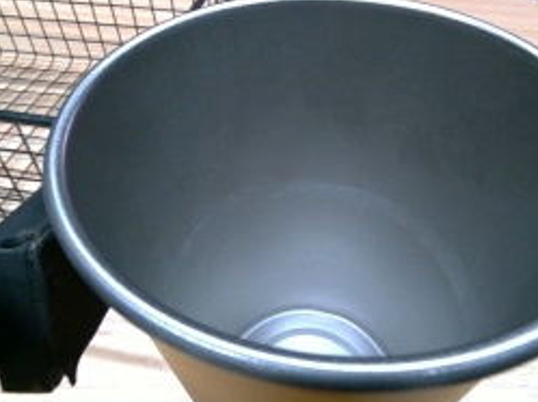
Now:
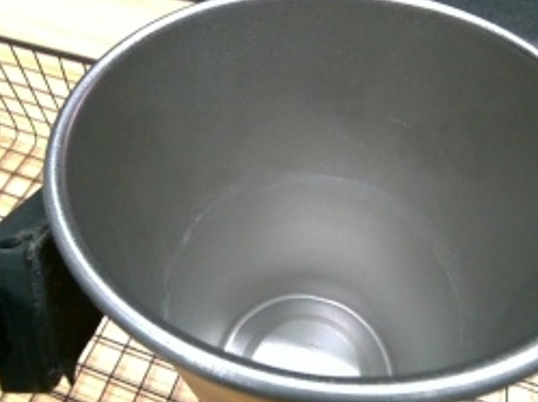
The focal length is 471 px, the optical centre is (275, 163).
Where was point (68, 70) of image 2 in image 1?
out of view
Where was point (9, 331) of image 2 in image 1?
on the gripper
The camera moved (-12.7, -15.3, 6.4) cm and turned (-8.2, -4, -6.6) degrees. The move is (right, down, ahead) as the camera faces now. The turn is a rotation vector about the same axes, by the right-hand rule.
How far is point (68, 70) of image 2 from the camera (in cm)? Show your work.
Same point in image 1: out of view, so can't triangulate
Depth by eye ≈ 31.1 cm
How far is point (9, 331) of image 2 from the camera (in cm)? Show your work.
Same point in image 1: it moves with the camera, so can't triangulate
Depth by eye ≈ 6.8 cm
